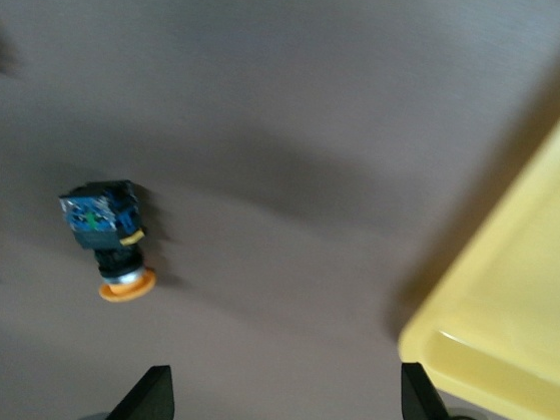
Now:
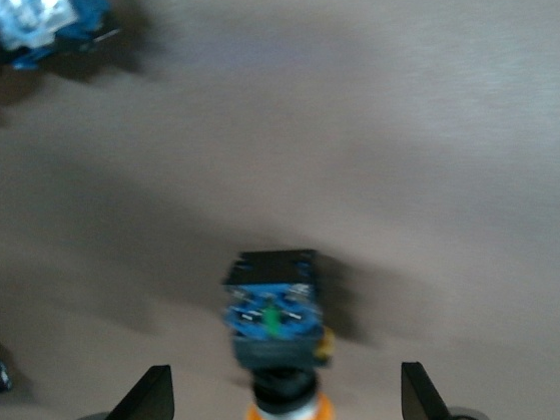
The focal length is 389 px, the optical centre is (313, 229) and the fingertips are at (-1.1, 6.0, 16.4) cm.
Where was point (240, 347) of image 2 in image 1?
[77, 236]
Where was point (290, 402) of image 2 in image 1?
[117, 270]
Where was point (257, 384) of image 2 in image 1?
[99, 260]
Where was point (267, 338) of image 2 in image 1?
[90, 230]
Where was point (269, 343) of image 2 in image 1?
[92, 233]
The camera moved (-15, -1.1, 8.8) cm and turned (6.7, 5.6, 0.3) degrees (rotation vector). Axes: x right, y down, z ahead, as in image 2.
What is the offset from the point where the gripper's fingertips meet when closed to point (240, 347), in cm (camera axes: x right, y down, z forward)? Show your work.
Match in image 1: (77, 236)
Lens distortion: small
Corrected for the turn = (77, 236) rotated by (-6.7, -5.6, -0.3) degrees = (19, 285)
Shift in x = 19 − 240 = -221 px
Pixels from centre = 19 − 313 = -294 px
Depth = (focal length × move right − pixels from centre × move ahead) ÷ shift = (389 × (-15) − (-294) × 8.8) ÷ (-221) = (-5835 − (-2587.2)) ÷ (-221) = -3247.8 ÷ (-221) = 14.7 cm
Right of the camera = (x − centre x) × depth ÷ focal length = (240 − 313) × 14.7 ÷ 389 = -2.8 cm
Down from the camera = (y − centre y) × depth ÷ focal length = (347 − 229) × 14.7 ÷ 389 = 4.5 cm
From the fingertips = (right, down, depth) − fingertips = (-2.8, 4.5, 14.7) − (-1.1, 6.0, 16.4) = (-1.7, -1.5, -1.7) cm
Would closing now pinch that exact spot? maybe
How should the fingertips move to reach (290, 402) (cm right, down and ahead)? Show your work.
Match in image 1: (117, 270)
Lens distortion: small
Corrected for the turn = (117, 270) rotated by (-6.7, -5.6, -0.3) degrees = (62, 322)
Shift in x = 62 − 290 = -228 px
Pixels from centre = 62 − 313 = -251 px
Depth = (focal length × move right − pixels from centre × move ahead) ÷ shift = (389 × (-15) − (-251) × 8.8) ÷ (-228) = (-5835 − (-2208.8)) ÷ (-228) = -3626.2 ÷ (-228) = 15.9 cm
Right of the camera = (x − centre x) × depth ÷ focal length = (290 − 313) × 15.9 ÷ 389 = -0.9 cm
Down from the camera = (y − centre y) × depth ÷ focal length = (402 − 229) × 15.9 ÷ 389 = 7.1 cm
From the fingertips = (right, down, depth) − fingertips = (-0.9, 7.1, 15.9) − (-1.1, 6.0, 16.4) = (0.2, 1.1, -0.5) cm
Would closing now pinch that exact spot? maybe
